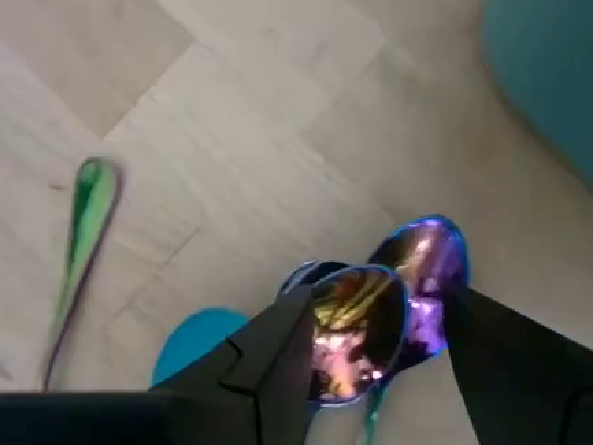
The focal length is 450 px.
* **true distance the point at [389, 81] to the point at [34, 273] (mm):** 138
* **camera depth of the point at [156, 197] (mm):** 155
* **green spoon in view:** true
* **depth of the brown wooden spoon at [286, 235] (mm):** not in the image
